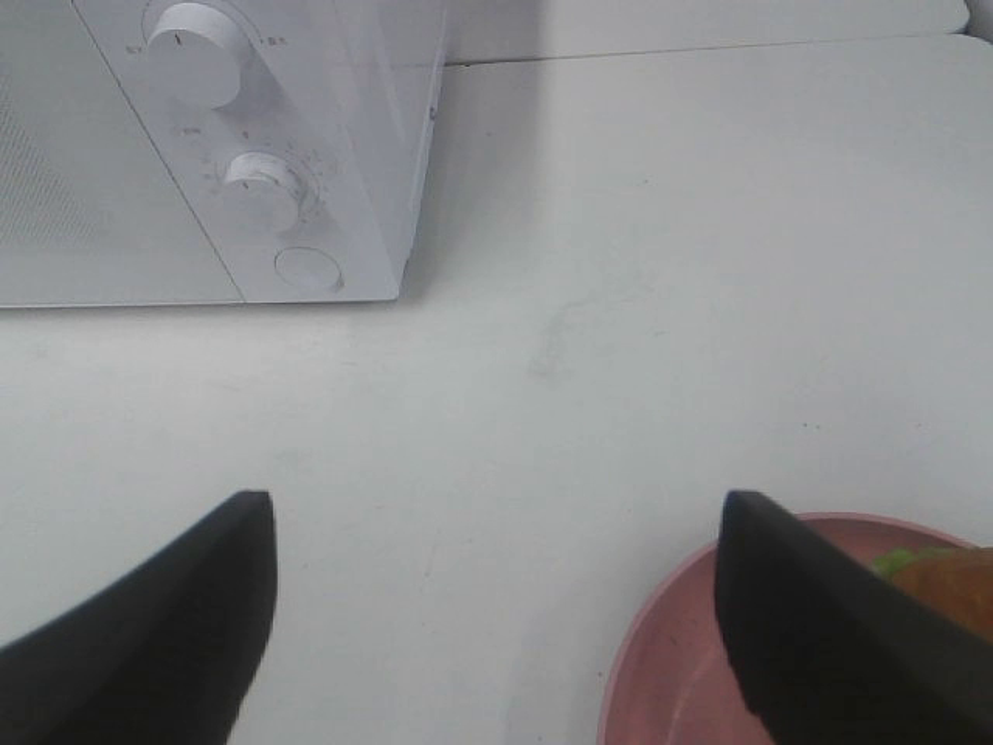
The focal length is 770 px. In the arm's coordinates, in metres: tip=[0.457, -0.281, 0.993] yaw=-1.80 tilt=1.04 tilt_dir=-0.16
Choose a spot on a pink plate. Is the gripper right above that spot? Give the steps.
Pink plate: pixel (683, 660)
Where the gripper would land: below the image
Offset right in the image ≈ 0.057 m
Offset up in the image ≈ 0.046 m
Image right, in the arm's axes = (cos(yaw), sin(yaw)) = (cos(-1.80), sin(-1.80)) = (-0.227, -0.974)
Image up, in the arm's axes = (-sin(yaw), cos(yaw)) = (0.974, -0.227)
Move = offset right × image right + offset up × image up = 0.057 × (-0.227, -0.974) + 0.046 × (0.974, -0.227) = (0.032, -0.066) m
Target = tip + move = (0.457, -0.281) + (0.032, -0.066) = (0.489, -0.347) m
Distance to move = √(0.032² + (-0.066)²) = 0.073 m
Lined up (within 0.02 m)? 0.073 ≥ 0.02, so no
